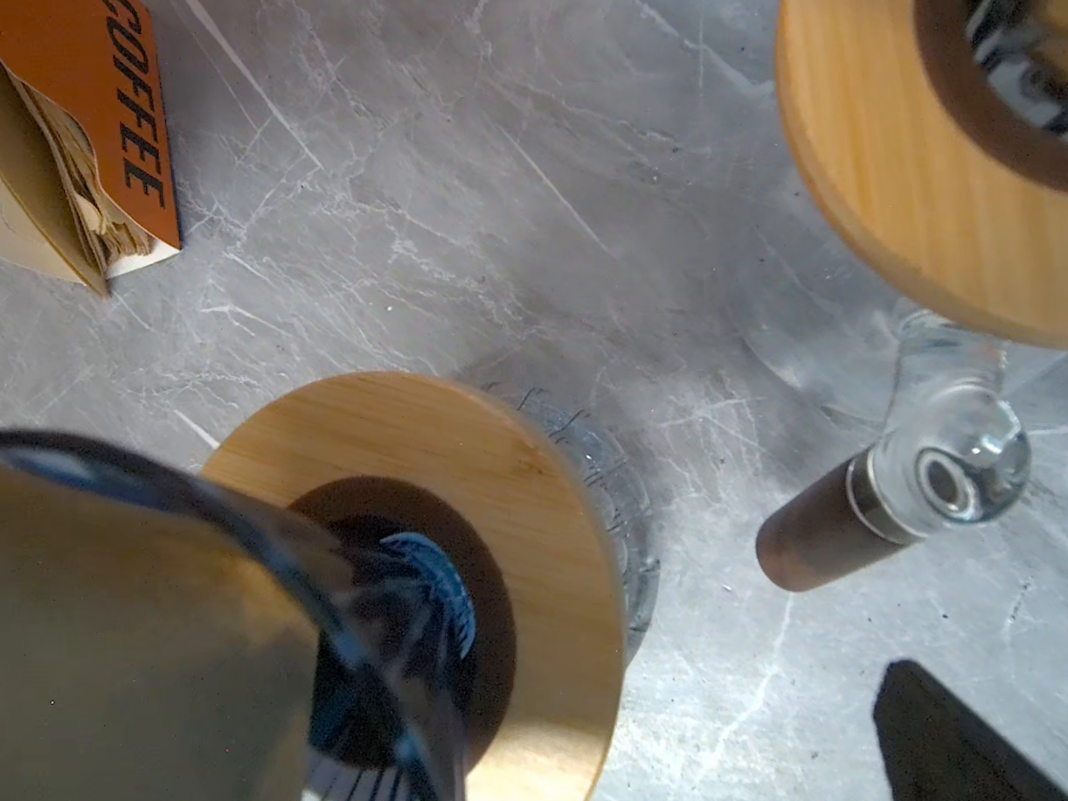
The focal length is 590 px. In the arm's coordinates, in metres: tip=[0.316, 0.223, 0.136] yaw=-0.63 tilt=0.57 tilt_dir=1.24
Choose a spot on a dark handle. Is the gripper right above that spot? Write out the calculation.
Dark handle: at (824, 539)
Going straight down, the gripper lands at: (598, 652)
Offset right in the image ≈ 0.048 m
Offset up in the image ≈ 0.014 m
Image right, in the arm's axes = (cos(yaw), sin(yaw)) = (cos(-0.63), sin(-0.63)) = (0.808, -0.589)
Image up, in the arm's axes = (-sin(yaw), cos(yaw)) = (0.589, 0.808)
Move = offset right × image right + offset up × image up = 0.048 × (0.808, -0.589) + 0.014 × (0.589, 0.808) = (0.047, -0.017) m
Target = tip + move = (0.316, 0.223) + (0.047, -0.017) = (0.363, 0.206) m
Distance to move = √(0.047² + (-0.017)²) = 0.050 m
Lined up (within 0.02 m)? 0.050 ≥ 0.02, so no
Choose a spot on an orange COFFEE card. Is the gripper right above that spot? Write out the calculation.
Orange COFFEE card: at (33, 30)
Going straight down, the gripper lands at: (598, 652)
Offset right in the image ≈ -0.197 m
Offset up in the image ≈ 0.161 m
Image right, in the arm's axes = (cos(yaw), sin(yaw)) = (cos(-0.63), sin(-0.63)) = (0.808, -0.589)
Image up, in the arm's axes = (-sin(yaw), cos(yaw)) = (0.589, 0.808)
Move = offset right × image right + offset up × image up = -0.197 × (0.808, -0.589) + 0.161 × (0.589, 0.808) = (-0.064, 0.246) m
Target = tip + move = (0.316, 0.223) + (-0.064, 0.246) = (0.252, 0.469) m
Distance to move = √((-0.064)² + 0.246²) = 0.254 m
Lined up (within 0.02 m)? 0.254 ≥ 0.02, so no
